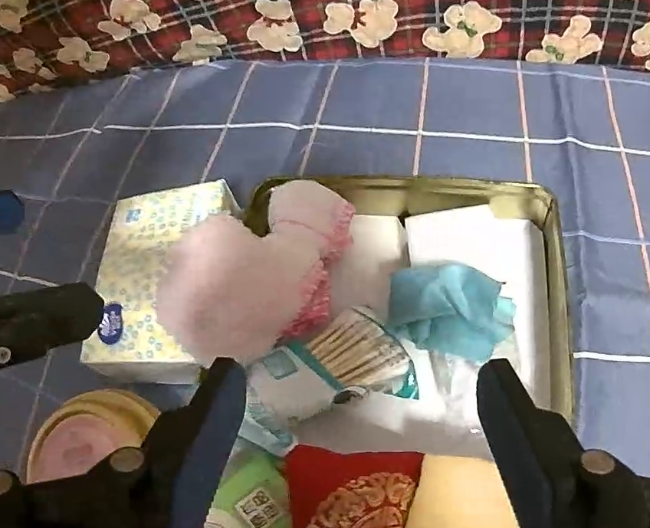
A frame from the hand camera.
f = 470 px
distance from camera to the teal cloth at (x=448, y=311)? approx. 24.2 centimeters
I need the actual distance from the gold metal tin at (x=559, y=299) to the fluffy pink plush at (x=231, y=284), not the on-screen one. approx. 18.1 centimeters
The cotton swab pack at (x=353, y=353) is less than 40 centimeters from camera, true? yes
Find the depth of pixel (x=162, y=503). approx. 7.1 centimeters
What's the distance from my viewpoint to the yellow-patterned tissue pack at (x=139, y=269)? approx. 28.7 centimeters
Can you tell how far the gold metal tin at (x=559, y=299) is from the camera? approx. 24.5 centimeters
The teal cloth at (x=448, y=311) from the yellow-patterned tissue pack at (x=139, y=269), distance? approx. 19.2 centimeters
How far does the camera sit from the fluffy pink plush at (x=231, y=284)? approx. 22.9 centimeters
